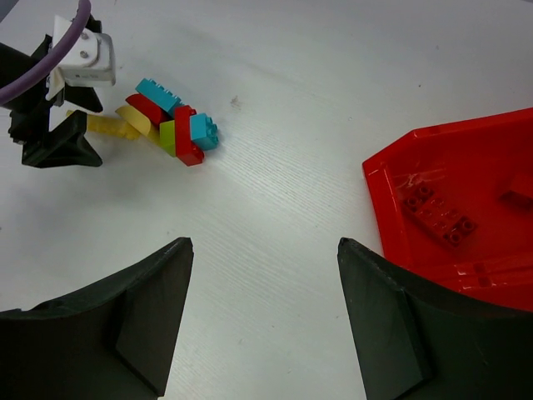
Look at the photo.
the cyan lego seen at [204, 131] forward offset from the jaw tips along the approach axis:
0.215m
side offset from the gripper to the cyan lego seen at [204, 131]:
0.068m left
